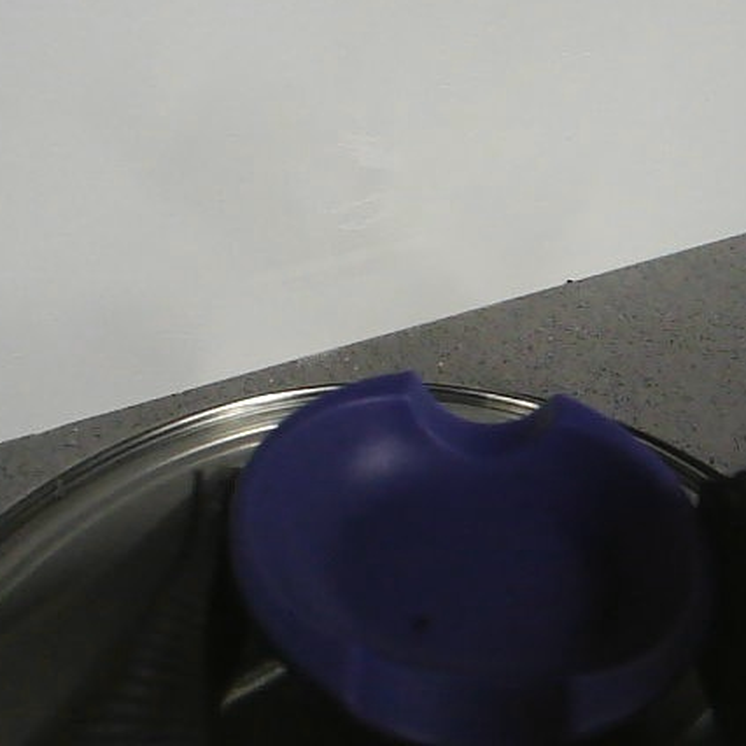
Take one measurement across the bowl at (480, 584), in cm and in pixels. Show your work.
Physical size: about 5.5 cm
Opposite edges: (230, 530), (708, 601)
Size in pixels = sqrt((708 - 230)^2 + (601 - 530)^2) = 483 px
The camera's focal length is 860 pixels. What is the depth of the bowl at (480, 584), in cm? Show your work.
Depth = focal length * physical size / size in pixels = 860 * 5.5 / 483 = 9.8 cm
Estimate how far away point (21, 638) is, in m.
0.073
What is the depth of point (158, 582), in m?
0.083
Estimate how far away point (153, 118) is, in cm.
33.5
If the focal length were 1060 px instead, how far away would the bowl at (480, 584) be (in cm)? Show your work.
Depth = focal length * physical size / size in pixels = 1060 * 5.5 / 483 = 12.1 cm
